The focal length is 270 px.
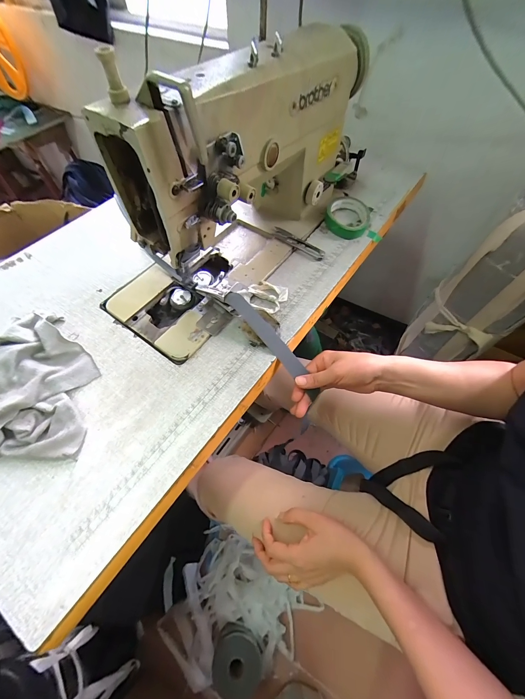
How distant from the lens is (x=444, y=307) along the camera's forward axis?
752 mm

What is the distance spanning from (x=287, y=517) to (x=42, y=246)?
24.58 inches

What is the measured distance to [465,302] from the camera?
0.696m

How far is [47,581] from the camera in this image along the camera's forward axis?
0.878 feet

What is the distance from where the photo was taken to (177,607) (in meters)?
0.780

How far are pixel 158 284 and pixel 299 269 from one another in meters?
0.246

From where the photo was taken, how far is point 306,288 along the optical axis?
0.463m

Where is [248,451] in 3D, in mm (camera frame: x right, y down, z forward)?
(-53, 373, 992)

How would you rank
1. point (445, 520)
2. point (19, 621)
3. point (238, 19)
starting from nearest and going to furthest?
point (19, 621) → point (445, 520) → point (238, 19)

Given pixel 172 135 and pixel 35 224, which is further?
pixel 35 224

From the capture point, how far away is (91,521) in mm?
293

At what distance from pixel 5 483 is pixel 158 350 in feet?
0.739

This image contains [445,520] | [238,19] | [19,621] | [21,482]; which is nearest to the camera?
[19,621]

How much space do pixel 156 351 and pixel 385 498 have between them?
42.9cm

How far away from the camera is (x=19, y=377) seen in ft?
1.159

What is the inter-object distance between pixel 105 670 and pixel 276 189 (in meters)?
1.145

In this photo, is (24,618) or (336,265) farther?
(336,265)

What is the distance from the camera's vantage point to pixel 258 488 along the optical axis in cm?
45.1

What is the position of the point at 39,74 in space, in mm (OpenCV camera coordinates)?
(-892, -1100, 1088)

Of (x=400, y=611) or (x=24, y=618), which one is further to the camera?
(x=400, y=611)

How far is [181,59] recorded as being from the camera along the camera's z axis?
2.598 feet

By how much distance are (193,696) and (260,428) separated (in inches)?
27.31

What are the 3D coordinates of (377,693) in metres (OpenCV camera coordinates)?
(0.308, 0.921, 0.729)
